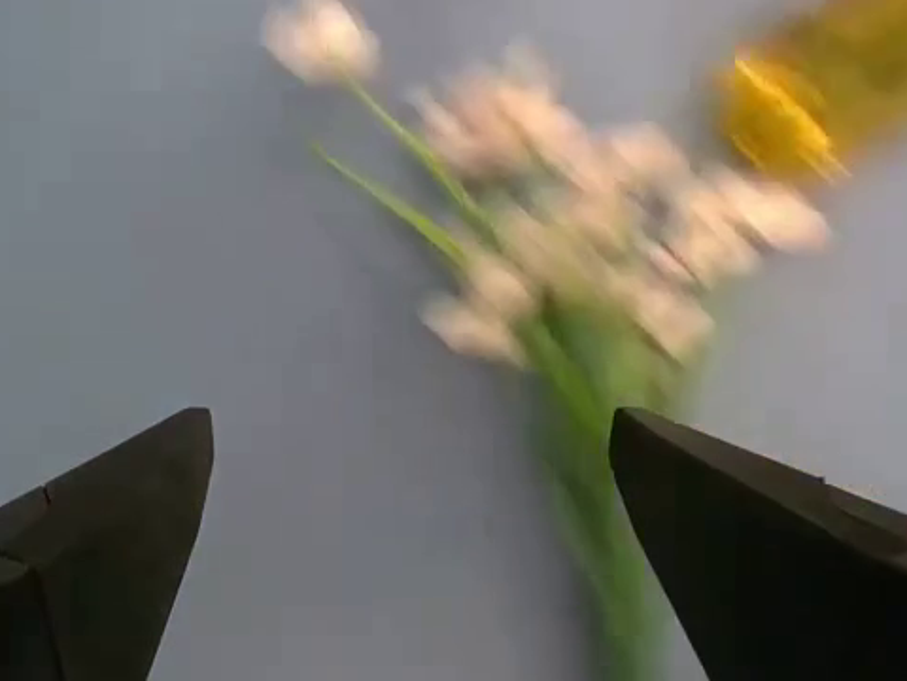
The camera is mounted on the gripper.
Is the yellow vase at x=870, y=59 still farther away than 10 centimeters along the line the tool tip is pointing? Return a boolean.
true
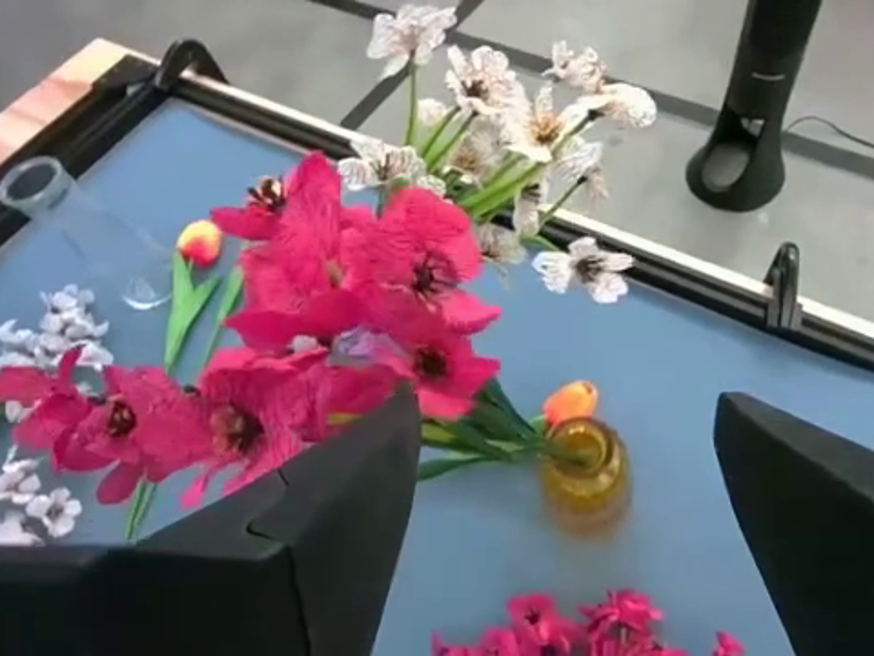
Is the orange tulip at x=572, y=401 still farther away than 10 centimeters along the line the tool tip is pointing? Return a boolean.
true
